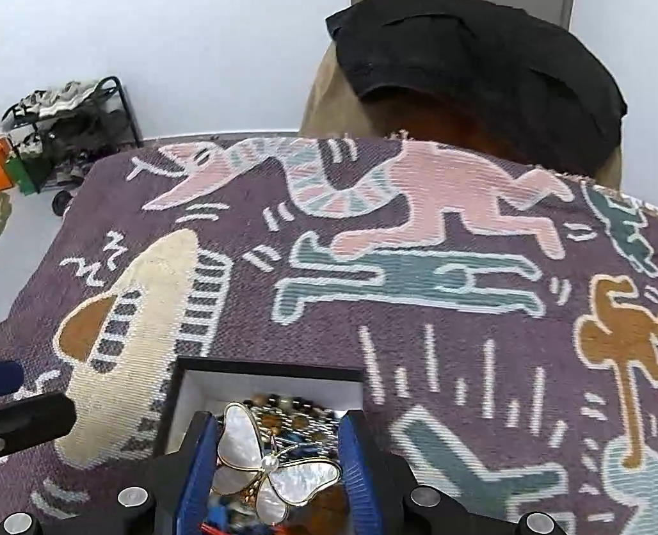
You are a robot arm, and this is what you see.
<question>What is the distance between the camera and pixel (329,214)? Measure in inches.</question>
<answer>Approx. 14.4in.</answer>
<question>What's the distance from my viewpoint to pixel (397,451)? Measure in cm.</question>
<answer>Approx. 22.2cm.</answer>
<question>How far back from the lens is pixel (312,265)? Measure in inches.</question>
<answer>Approx. 12.7in.</answer>
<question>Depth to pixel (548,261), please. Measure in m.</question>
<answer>Approx. 0.336m.</answer>
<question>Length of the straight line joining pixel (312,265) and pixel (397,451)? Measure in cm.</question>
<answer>Approx. 16.2cm.</answer>
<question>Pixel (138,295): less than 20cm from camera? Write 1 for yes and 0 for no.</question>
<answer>0</answer>
